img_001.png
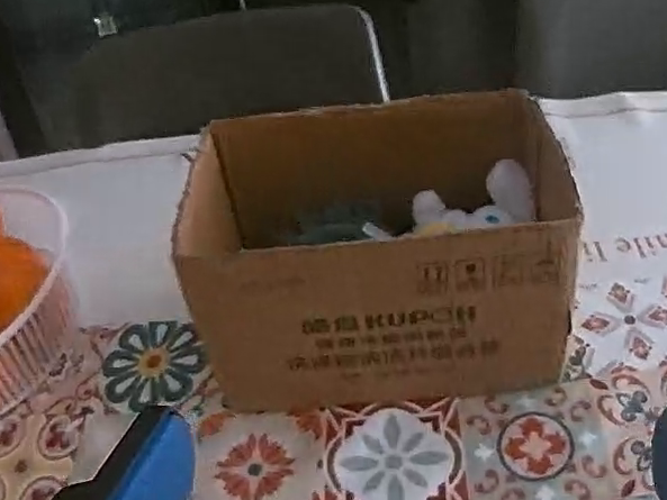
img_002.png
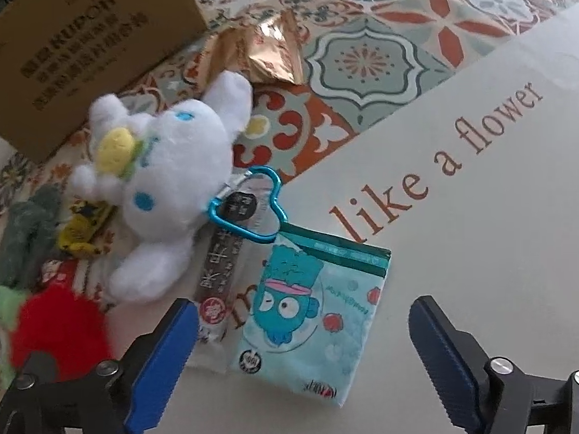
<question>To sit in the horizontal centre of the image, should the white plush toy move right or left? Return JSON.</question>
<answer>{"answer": "right"}</answer>
